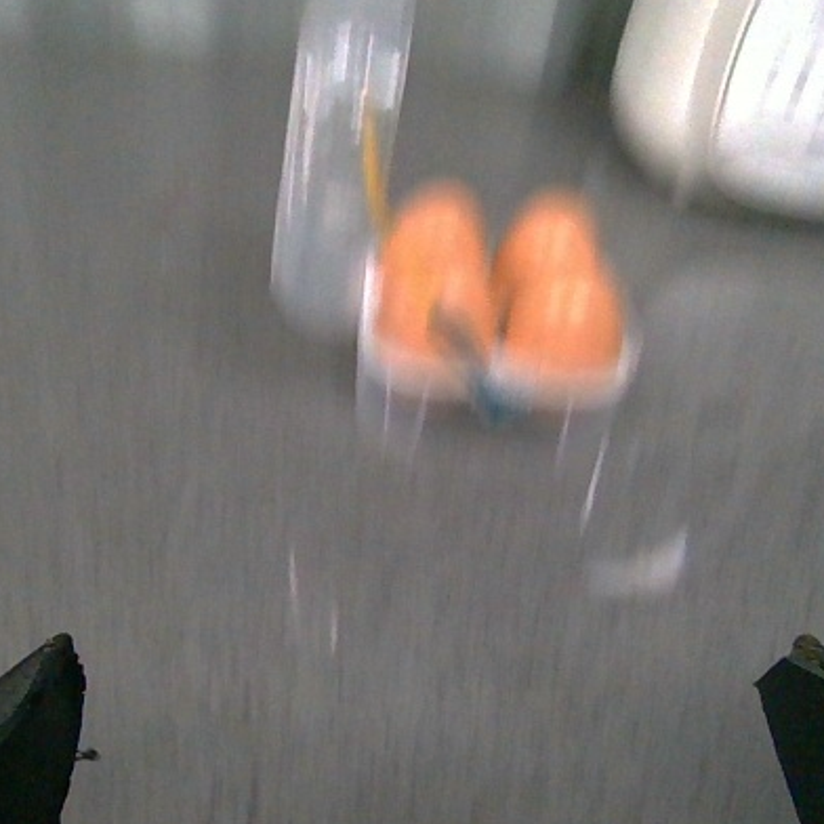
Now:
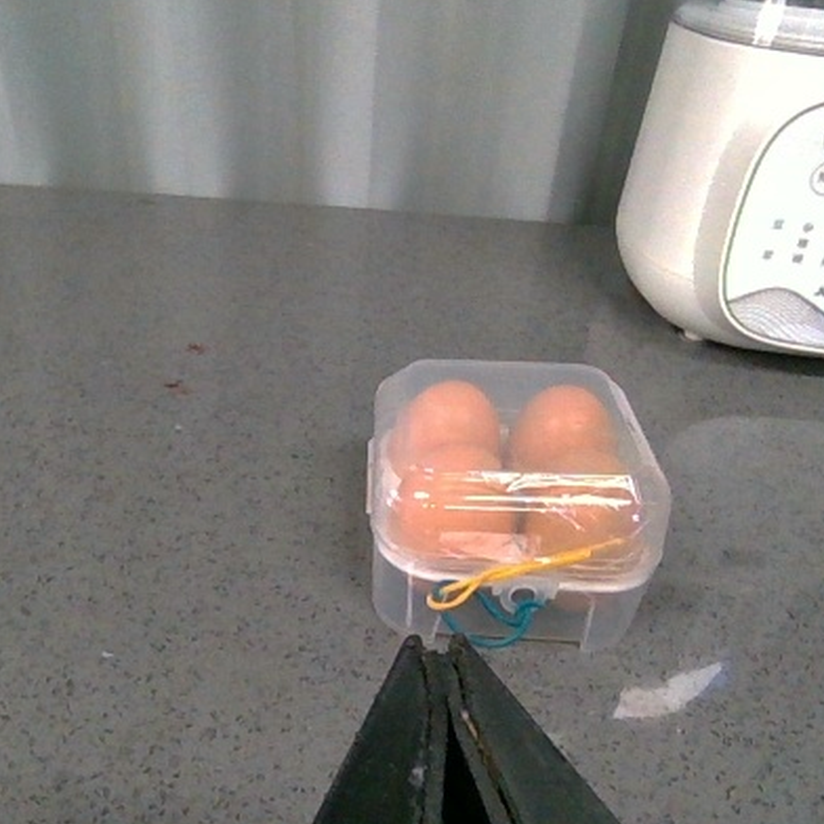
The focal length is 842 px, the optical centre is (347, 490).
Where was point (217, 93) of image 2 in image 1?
out of view
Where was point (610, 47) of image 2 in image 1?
out of view
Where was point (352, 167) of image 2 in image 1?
out of view
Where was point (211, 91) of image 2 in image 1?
out of view
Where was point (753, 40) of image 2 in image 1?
out of view
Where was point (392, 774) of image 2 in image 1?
on the gripper
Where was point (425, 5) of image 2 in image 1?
out of view
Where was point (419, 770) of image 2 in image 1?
on the gripper
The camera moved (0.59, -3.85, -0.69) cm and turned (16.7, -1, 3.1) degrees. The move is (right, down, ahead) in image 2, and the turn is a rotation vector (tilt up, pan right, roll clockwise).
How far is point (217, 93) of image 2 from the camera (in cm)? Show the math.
In image 1: out of view, so can't triangulate
Estimated depth: about 68.0 cm
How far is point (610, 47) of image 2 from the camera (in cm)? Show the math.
In image 1: out of view, so can't triangulate
Estimated depth: about 64.4 cm
